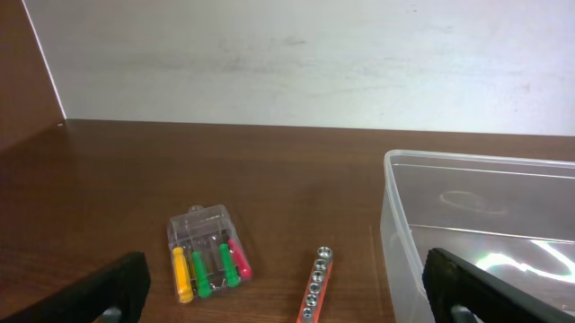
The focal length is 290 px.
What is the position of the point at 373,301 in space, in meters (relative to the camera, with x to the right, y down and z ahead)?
(0.081, 0.132, 0.275)

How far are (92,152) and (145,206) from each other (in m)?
0.222

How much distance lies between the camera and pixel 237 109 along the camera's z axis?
0.627 meters

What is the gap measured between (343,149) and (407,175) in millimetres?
226

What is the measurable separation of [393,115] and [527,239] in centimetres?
33.2

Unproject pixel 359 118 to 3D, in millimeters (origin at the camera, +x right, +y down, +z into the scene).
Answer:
(151, -93, 617)

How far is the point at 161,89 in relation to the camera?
61.5 cm

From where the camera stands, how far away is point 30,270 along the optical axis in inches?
11.85

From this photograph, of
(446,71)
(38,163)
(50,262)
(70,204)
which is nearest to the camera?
(50,262)

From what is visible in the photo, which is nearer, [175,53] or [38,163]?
[38,163]

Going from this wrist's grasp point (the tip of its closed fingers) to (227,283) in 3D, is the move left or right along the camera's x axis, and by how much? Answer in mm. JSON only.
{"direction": "left", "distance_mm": 58}

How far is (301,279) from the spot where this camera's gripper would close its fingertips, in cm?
21.8

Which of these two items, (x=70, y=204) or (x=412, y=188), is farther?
(x=70, y=204)

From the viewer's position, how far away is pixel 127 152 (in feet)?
1.720

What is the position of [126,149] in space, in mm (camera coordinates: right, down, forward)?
(-298, -25, 535)

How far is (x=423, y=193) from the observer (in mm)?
331

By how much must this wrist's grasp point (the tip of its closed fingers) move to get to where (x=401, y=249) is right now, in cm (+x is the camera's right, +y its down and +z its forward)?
(8.9, 3.4, 13.0)

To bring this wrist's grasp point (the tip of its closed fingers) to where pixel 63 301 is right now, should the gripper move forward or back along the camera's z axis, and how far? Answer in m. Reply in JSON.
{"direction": "back", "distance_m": 0.033}

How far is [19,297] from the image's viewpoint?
0.275 metres

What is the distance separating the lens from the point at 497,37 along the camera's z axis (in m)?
0.518

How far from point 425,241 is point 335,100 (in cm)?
34.7

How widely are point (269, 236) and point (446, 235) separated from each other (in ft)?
0.702

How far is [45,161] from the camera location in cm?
49.6

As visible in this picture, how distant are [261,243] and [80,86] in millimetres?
571

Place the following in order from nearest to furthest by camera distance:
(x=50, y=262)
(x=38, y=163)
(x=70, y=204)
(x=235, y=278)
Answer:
(x=235, y=278) → (x=50, y=262) → (x=70, y=204) → (x=38, y=163)

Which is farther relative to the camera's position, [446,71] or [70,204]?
[446,71]

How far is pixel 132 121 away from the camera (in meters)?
0.650
